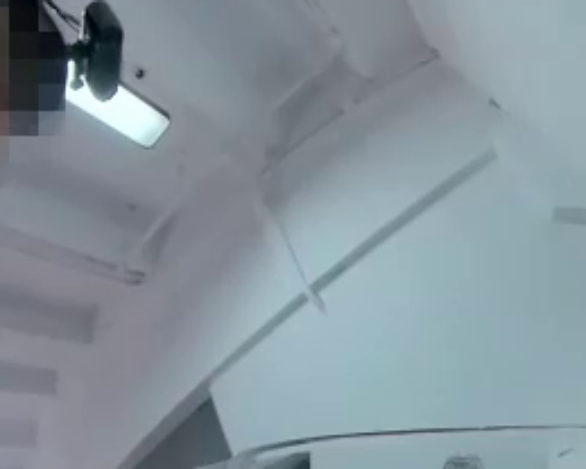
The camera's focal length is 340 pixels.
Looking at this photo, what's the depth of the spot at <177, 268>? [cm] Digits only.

289.3

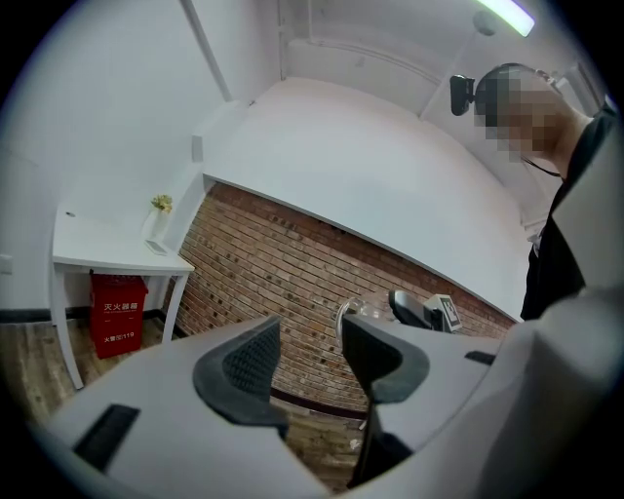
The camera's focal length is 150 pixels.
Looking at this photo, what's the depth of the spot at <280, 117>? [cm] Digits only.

108.1

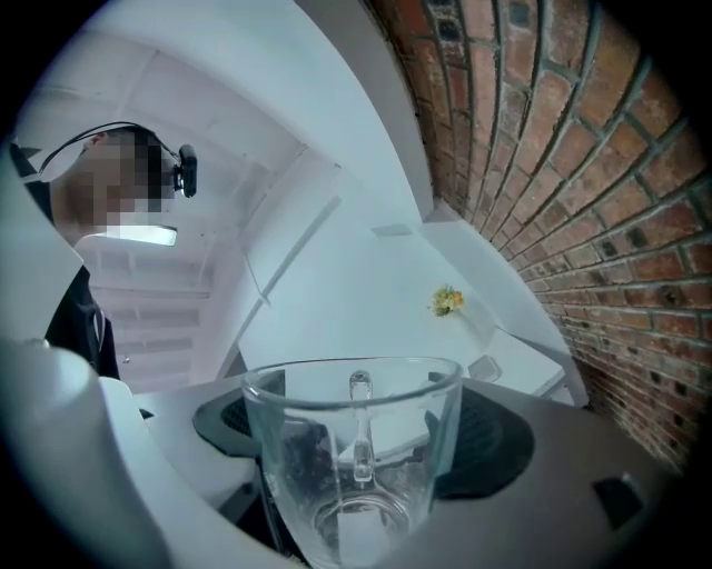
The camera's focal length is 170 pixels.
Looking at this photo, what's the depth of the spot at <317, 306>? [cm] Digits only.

130.3

